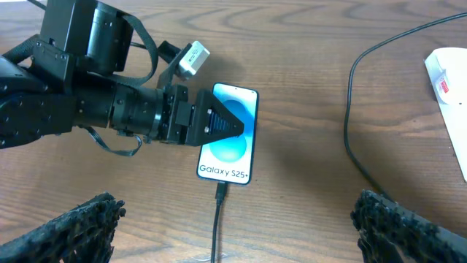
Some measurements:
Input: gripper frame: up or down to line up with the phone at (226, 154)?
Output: The gripper should go down.
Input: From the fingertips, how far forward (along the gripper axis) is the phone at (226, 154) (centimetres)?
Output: 22.8 cm more.
